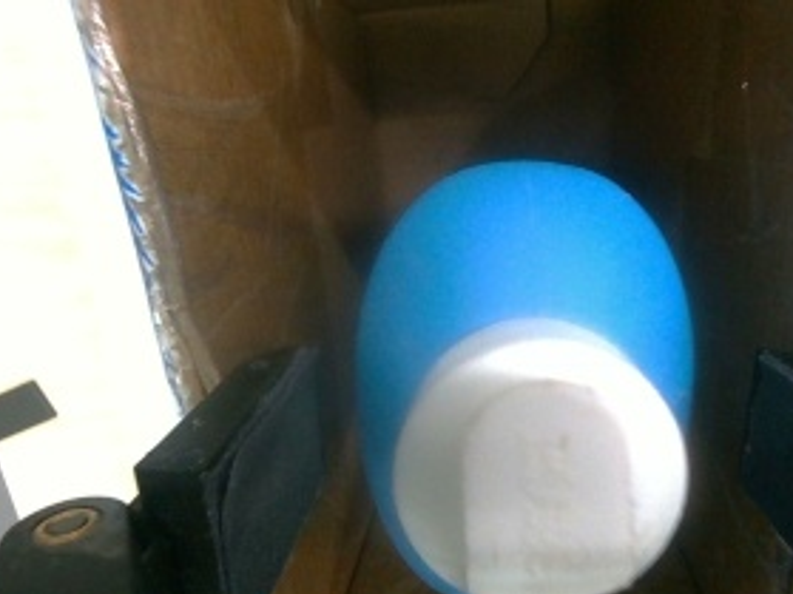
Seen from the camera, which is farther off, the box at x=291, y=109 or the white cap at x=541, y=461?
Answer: the box
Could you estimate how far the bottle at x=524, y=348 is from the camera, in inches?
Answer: 2.6 inches
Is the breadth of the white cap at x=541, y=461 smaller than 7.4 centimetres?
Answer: yes
